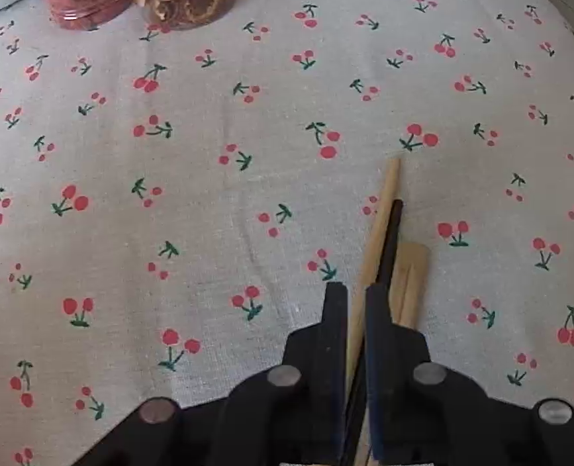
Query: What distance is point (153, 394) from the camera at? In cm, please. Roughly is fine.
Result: 13
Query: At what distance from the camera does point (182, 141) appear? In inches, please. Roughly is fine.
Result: 6
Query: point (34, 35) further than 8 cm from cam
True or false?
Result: true
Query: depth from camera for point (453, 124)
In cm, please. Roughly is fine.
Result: 17
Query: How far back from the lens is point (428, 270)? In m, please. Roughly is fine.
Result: 0.15
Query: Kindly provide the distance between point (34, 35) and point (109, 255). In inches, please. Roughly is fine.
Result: 6
